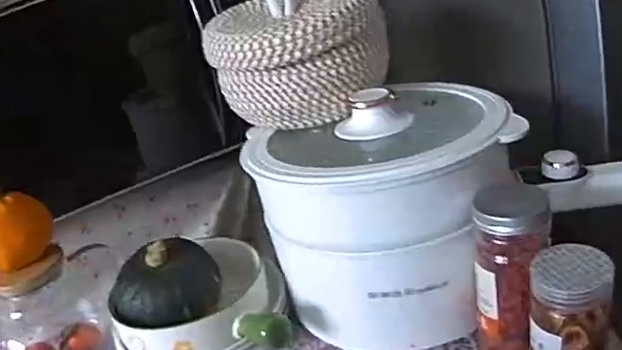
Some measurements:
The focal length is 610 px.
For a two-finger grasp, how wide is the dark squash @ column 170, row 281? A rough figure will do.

roughly 0.10m

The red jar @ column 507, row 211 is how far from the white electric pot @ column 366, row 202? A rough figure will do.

roughly 0.10m

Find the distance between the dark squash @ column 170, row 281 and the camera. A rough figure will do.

roughly 0.52m

